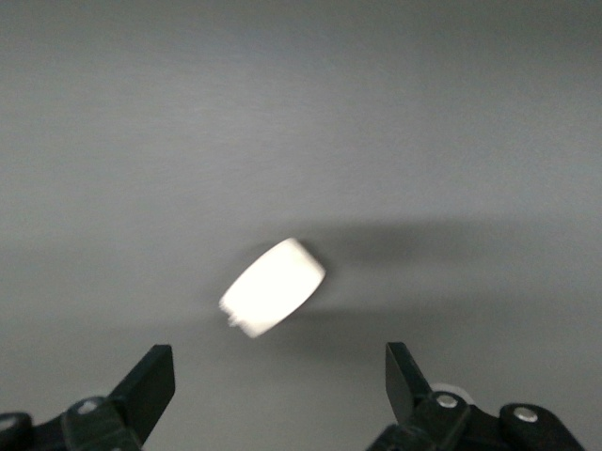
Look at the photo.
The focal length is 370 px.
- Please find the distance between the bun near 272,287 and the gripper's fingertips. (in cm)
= 7
